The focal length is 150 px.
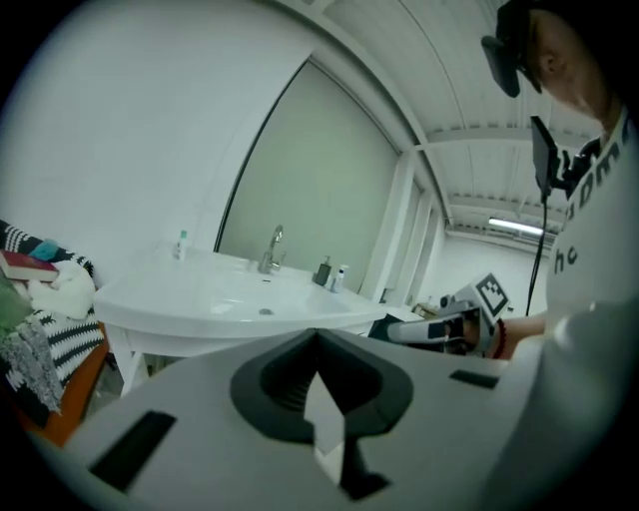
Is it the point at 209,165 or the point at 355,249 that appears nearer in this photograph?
the point at 209,165

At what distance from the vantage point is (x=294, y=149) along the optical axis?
3.063ft

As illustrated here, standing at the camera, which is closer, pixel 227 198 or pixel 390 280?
pixel 227 198

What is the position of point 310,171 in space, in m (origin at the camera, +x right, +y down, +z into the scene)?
(-0.060, -0.628, 1.046)

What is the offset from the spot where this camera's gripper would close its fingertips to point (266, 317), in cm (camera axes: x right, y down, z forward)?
(-13.2, 9.8, 22.3)

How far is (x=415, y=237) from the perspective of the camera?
218.0 centimetres

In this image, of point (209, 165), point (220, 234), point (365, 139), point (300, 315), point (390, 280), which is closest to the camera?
point (300, 315)

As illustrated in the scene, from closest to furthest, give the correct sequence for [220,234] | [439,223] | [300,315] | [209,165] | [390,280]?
[300,315], [209,165], [220,234], [390,280], [439,223]

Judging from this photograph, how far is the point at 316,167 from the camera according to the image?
1.066 metres

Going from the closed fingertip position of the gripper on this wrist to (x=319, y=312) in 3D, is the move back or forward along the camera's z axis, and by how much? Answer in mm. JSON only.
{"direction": "forward", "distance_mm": 598}

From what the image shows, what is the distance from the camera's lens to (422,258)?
2.550 meters

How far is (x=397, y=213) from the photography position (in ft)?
5.246

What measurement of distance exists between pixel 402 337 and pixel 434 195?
3.123 m

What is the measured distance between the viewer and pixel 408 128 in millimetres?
1397

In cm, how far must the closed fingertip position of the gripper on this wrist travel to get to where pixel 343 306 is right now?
61.0

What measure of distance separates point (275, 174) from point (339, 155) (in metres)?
0.646

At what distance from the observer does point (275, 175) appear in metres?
0.902

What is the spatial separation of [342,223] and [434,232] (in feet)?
7.717

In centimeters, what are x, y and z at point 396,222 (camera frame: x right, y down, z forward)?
(90.4, -37.4, 159.3)

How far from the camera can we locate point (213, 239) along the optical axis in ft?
2.078

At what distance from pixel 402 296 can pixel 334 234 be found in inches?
64.07

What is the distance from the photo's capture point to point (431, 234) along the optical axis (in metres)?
2.533

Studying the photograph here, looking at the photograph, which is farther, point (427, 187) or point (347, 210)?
point (427, 187)

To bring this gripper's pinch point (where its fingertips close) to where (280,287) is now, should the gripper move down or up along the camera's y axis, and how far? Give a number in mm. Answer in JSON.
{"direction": "down", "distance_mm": 104}

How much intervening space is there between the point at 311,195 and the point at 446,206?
9.883 ft

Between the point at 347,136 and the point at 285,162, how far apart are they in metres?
0.737

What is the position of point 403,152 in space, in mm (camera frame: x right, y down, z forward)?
(1174, -1406, 1664)
